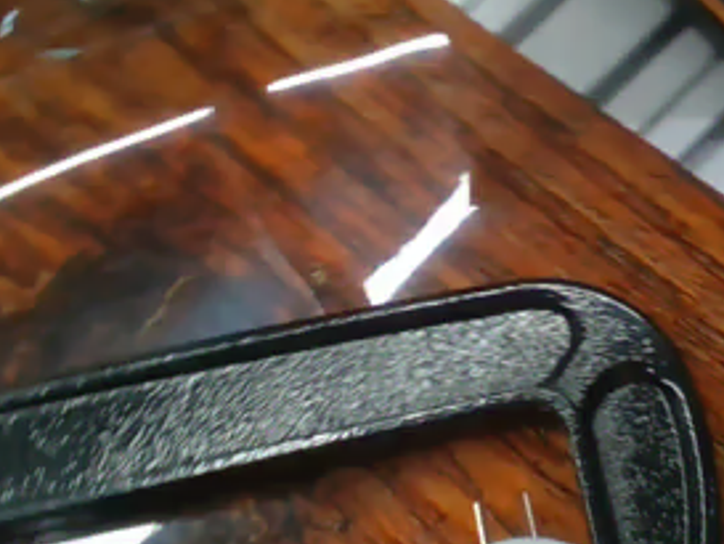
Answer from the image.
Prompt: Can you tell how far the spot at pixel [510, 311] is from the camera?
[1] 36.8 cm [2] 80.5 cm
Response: 1

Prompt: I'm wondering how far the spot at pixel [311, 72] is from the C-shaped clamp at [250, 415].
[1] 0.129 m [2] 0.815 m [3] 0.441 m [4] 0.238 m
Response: 1

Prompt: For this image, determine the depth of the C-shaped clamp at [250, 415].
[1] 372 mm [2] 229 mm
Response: 1

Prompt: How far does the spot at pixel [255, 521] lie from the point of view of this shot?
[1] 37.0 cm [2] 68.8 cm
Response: 1

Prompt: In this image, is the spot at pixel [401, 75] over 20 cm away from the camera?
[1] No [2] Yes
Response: 2

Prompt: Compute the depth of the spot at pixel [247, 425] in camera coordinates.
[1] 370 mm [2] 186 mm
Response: 1

